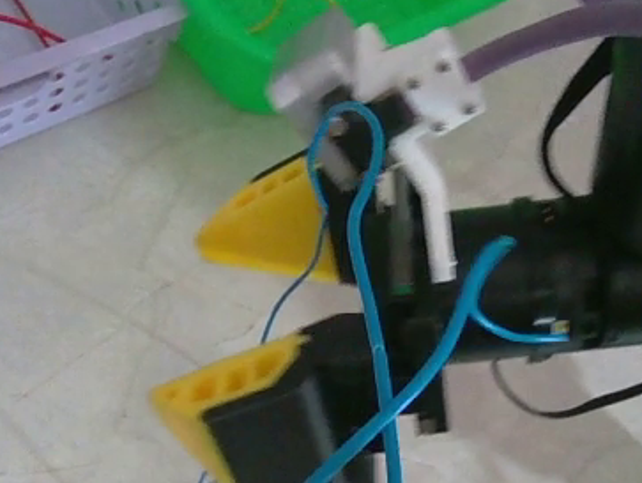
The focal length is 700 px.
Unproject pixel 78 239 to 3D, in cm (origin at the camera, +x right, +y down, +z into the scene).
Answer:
(-13.5, 0.0, 40.8)

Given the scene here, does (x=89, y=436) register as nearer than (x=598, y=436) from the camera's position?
Yes

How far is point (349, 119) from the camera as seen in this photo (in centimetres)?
19.2

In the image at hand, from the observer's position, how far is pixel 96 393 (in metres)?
0.374

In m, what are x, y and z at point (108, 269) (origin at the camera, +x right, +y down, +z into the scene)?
(-0.119, 0.017, 0.406)

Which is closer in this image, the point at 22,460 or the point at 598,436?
the point at 22,460

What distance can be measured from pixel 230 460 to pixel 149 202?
252 mm

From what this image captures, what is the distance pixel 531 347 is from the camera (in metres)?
0.228

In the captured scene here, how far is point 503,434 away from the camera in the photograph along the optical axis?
1.446 feet

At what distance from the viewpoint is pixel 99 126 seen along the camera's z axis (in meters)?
0.442

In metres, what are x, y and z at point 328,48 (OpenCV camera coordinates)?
(0.002, -0.051, 0.191)

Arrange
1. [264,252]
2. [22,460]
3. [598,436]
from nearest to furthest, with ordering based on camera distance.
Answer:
[264,252] < [22,460] < [598,436]

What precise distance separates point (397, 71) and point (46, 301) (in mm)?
272

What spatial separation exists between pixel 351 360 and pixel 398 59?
0.268 feet

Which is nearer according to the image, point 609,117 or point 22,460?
point 609,117

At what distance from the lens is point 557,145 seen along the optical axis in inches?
22.59

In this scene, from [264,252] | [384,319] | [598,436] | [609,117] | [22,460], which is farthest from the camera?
[598,436]

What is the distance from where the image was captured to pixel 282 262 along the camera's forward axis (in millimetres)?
303

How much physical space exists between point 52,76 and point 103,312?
124 millimetres

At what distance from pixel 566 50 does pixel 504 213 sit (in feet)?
1.498

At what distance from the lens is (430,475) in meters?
0.413

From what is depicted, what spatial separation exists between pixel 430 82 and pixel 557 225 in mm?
71

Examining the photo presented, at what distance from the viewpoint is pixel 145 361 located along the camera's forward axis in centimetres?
39.0
